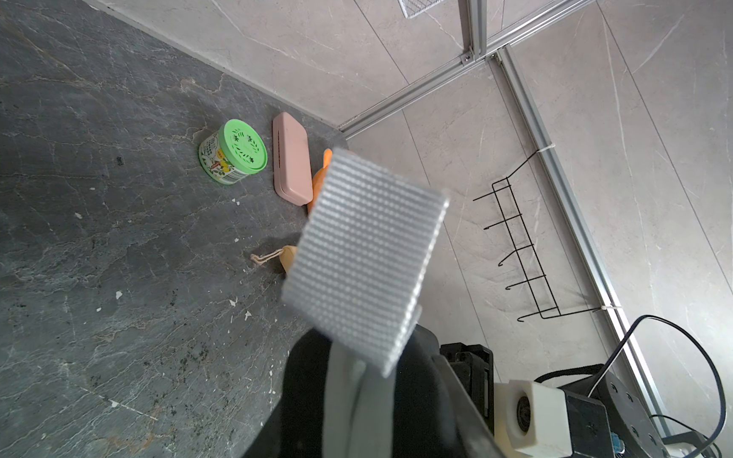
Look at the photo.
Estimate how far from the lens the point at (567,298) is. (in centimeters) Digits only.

69.1

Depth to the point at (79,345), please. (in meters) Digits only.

0.222

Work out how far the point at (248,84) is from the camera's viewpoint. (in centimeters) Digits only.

50.8

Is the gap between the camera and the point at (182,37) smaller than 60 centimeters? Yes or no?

Yes

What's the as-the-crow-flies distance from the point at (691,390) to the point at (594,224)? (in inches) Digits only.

14.6

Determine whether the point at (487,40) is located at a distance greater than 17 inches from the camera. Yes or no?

Yes

